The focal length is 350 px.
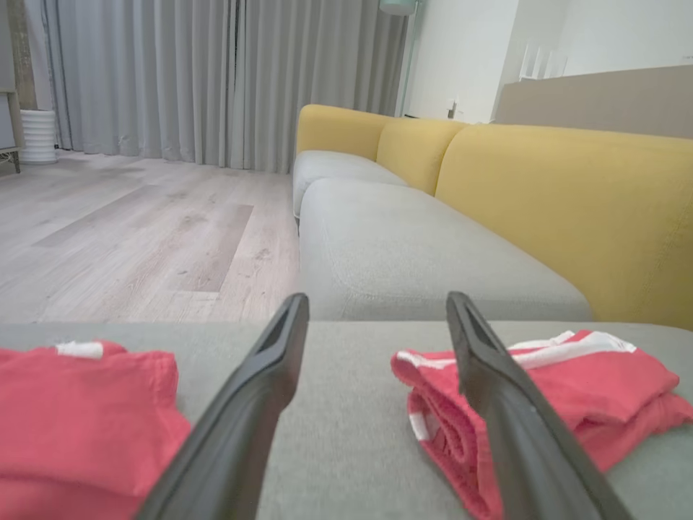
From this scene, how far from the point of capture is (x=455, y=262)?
706 millimetres

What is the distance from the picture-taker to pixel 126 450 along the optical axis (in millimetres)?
190

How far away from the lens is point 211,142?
3423mm

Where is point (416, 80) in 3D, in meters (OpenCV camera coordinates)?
(0.586, -1.504, 2.968)

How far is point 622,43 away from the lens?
1360mm

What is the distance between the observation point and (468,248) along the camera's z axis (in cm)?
78.5

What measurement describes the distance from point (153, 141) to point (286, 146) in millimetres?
1181

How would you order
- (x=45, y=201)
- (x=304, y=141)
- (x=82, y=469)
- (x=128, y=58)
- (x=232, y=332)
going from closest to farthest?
(x=82, y=469), (x=232, y=332), (x=45, y=201), (x=304, y=141), (x=128, y=58)

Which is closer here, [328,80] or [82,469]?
[82,469]

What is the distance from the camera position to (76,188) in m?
2.161

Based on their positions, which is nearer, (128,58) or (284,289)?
(284,289)

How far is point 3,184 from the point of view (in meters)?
2.061

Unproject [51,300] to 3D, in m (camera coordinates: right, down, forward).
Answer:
(-0.850, 0.118, 1.055)

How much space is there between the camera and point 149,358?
26.1 centimetres

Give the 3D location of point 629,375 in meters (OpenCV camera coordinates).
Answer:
(0.268, 0.109, 0.304)

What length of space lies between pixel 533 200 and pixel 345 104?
9.402 ft

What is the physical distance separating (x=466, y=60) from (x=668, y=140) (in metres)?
1.695

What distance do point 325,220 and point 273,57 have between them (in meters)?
2.915

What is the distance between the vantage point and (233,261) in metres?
1.470

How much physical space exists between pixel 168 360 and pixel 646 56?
72.28 inches

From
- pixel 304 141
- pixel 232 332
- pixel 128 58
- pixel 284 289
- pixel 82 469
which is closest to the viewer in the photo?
pixel 82 469

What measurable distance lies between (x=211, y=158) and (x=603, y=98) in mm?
3193

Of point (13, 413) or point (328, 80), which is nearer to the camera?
point (13, 413)
